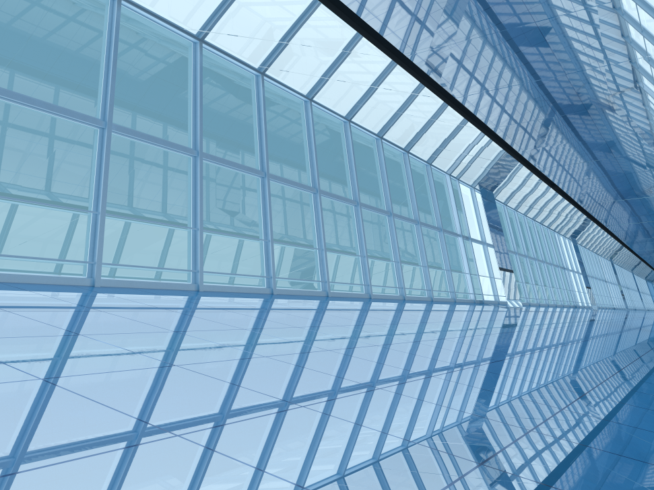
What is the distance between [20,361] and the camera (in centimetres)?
364

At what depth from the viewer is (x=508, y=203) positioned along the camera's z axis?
27663 mm

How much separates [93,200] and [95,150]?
50462 mm

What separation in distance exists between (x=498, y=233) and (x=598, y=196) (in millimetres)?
5456

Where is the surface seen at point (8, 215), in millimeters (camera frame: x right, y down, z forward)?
(-30048, -2838, 55798)

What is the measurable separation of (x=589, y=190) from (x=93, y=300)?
14683mm

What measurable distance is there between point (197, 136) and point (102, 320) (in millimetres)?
5457

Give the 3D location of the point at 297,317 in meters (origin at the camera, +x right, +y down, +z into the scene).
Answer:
(-0.39, 0.89, 8.18)

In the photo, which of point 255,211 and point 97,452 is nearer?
point 97,452

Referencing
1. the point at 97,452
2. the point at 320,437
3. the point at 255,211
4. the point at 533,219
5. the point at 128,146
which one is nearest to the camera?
the point at 97,452

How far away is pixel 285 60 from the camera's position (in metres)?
10.0

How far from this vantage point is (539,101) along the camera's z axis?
9.45m

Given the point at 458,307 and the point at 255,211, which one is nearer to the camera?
the point at 458,307

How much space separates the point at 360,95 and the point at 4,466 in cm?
998

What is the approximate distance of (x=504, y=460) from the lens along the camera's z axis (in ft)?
10.5

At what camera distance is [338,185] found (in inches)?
1632

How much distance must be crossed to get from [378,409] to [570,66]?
6.32 metres

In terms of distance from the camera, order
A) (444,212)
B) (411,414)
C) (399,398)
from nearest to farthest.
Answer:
(411,414)
(399,398)
(444,212)

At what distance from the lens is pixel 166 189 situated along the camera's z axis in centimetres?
5130

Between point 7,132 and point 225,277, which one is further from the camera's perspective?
point 7,132

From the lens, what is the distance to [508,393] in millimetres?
5015

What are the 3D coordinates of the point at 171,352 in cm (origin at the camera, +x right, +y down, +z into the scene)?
(-112, 73, 457)

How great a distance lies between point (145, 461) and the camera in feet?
8.09
